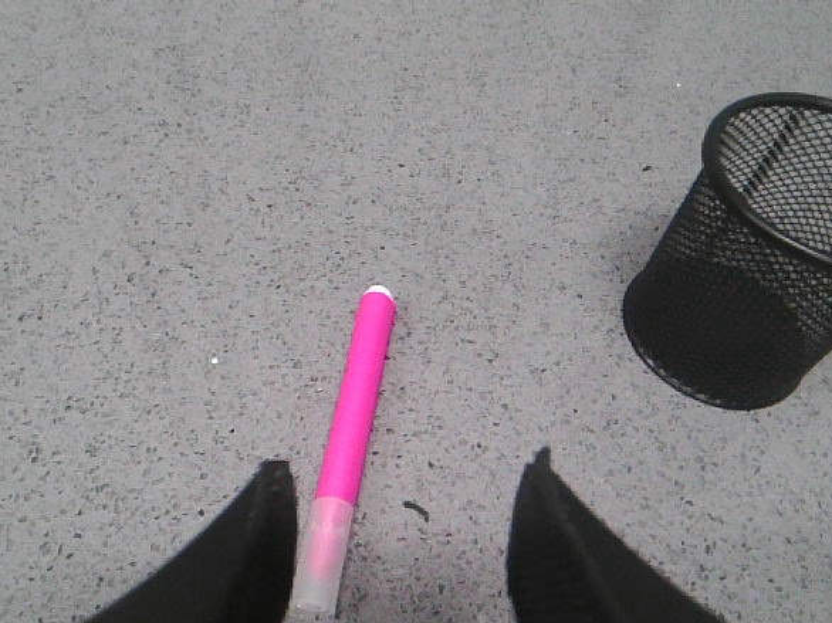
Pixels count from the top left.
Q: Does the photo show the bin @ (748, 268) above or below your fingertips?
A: above
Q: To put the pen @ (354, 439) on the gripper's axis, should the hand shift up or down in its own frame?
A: down
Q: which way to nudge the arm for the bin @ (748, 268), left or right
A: right
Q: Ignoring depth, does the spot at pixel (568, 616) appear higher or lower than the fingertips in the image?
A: lower
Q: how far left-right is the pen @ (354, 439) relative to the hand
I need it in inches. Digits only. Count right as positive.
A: -0.7
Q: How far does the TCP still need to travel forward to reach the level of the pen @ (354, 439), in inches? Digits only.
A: 5.0
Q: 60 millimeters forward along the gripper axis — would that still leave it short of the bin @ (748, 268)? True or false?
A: true
